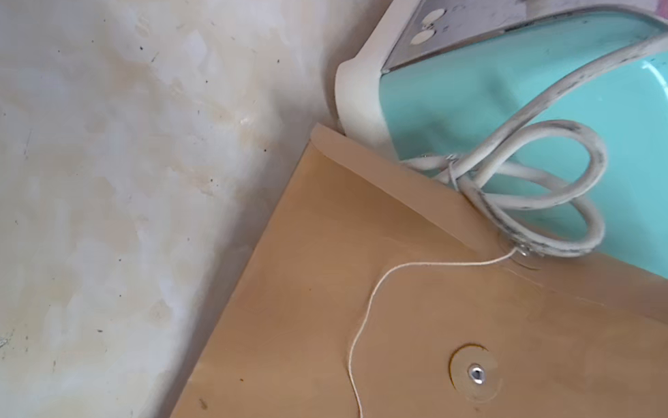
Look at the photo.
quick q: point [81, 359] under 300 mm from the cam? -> yes
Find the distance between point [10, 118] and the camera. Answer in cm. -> 14.4 cm
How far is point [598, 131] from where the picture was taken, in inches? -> 10.4 in
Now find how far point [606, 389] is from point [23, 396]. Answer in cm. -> 22.0 cm
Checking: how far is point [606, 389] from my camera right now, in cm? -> 19.8 cm
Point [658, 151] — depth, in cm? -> 26.6 cm
